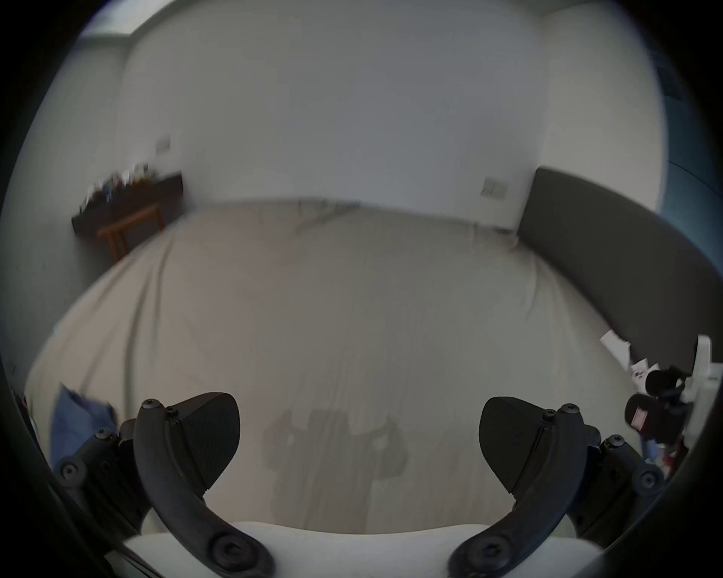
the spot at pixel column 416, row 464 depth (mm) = 206
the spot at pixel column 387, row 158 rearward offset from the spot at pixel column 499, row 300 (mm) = 456
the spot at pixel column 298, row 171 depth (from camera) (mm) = 1019
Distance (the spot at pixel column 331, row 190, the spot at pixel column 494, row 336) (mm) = 1046
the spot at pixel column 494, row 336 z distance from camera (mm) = 404
